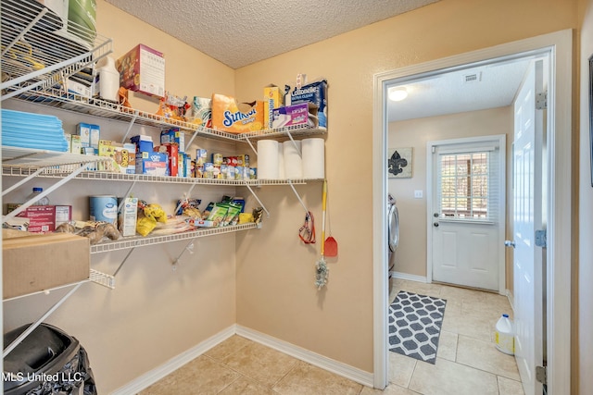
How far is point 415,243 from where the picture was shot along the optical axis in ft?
13.3

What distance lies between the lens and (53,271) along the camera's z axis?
89 centimetres

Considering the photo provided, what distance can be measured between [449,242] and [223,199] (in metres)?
3.24

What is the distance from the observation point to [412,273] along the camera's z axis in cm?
407

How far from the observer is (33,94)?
48.0 inches

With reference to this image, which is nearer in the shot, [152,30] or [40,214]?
[40,214]

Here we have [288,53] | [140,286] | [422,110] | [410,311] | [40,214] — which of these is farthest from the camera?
[422,110]

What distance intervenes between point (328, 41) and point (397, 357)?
248 cm

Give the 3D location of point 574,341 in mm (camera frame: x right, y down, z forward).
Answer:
(1326, 689, 1310)

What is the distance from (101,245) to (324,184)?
4.43 feet

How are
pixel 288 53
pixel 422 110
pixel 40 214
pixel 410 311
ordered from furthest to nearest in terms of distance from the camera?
pixel 422 110 → pixel 410 311 → pixel 288 53 → pixel 40 214

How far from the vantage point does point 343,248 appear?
6.40 ft

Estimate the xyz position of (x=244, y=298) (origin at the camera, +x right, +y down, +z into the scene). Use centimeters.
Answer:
(-47, 90, 246)

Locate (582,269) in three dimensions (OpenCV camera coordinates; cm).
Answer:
(129, 33, 124)

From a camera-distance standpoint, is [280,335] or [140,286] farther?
[280,335]

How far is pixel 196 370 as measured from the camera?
1.97 m

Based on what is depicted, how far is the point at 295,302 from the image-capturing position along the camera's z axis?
7.14ft

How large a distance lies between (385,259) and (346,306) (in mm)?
450

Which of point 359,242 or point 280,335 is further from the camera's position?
point 280,335

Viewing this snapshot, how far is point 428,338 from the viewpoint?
2.48 metres

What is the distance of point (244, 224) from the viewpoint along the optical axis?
217 cm

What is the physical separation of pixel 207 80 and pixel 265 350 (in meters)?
2.24

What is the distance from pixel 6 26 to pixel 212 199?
1.52 m
